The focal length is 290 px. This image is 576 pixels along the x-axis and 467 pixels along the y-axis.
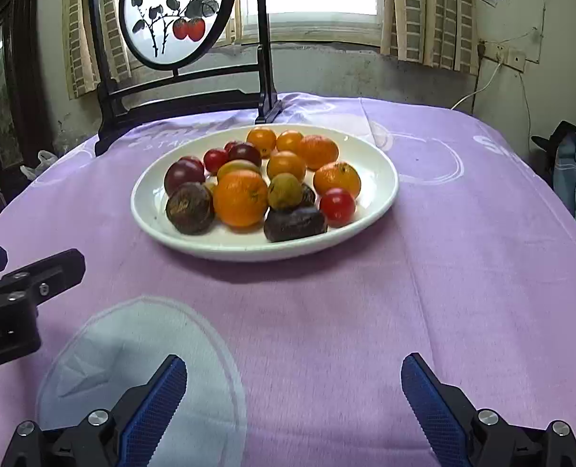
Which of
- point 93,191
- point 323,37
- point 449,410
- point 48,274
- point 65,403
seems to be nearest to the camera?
point 449,410

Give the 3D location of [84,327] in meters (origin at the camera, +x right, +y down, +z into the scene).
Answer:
(-0.157, 0.065, 0.176)

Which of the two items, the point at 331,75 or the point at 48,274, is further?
the point at 331,75

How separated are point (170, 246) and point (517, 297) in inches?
10.29

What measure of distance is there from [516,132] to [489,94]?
0.213 meters

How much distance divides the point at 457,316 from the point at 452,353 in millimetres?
30

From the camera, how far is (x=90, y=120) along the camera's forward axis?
3.816 feet

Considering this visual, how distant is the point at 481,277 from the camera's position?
0.620 ft

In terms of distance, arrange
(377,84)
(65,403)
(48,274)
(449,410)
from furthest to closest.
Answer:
(377,84) > (65,403) > (48,274) > (449,410)

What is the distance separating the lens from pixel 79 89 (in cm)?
85.2

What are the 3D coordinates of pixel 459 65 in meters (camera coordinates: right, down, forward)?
(0.538, -0.573, 0.713)

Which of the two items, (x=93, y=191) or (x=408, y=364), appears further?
(x=93, y=191)

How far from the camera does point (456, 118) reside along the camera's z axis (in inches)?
19.13

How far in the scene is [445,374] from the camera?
136 mm

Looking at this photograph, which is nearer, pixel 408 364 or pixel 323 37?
pixel 408 364

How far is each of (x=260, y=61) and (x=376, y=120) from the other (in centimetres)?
21.3

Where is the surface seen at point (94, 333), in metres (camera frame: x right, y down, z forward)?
(-0.144, 0.068, 0.171)

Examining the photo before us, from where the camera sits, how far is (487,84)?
32.47 inches

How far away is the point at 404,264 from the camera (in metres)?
0.207

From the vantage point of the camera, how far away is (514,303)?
6.54 inches

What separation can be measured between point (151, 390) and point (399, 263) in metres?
0.187

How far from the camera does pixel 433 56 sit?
71.5 cm

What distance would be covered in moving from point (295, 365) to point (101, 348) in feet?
0.445
